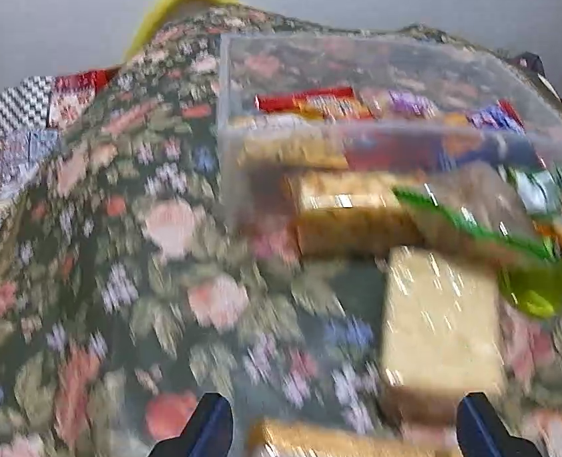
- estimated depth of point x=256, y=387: 0.186 meters
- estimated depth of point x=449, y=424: 0.159 meters
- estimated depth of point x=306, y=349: 0.198 meters
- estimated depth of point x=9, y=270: 0.321 meters
